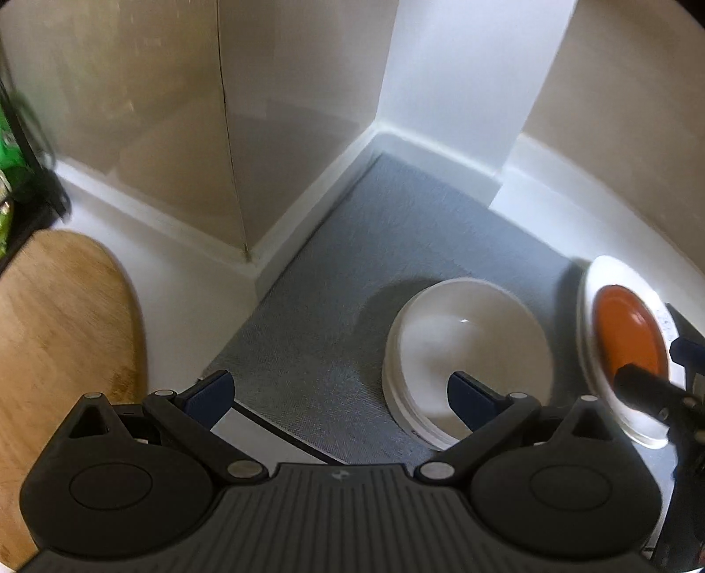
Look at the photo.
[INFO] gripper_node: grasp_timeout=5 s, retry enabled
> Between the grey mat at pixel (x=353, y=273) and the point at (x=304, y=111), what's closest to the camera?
the point at (x=304, y=111)
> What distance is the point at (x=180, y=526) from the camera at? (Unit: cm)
approx. 3.9 centimeters
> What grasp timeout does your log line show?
5 s
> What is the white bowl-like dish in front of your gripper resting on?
It is resting on a grey mat.
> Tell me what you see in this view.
I see my black gripper above a grey mat with a white bowl-like dish, an orange and white dish to the right, and a rounded wooden board on the left.
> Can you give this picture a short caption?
A gripper reaches over a countertop with white and orange dishes in a corner.
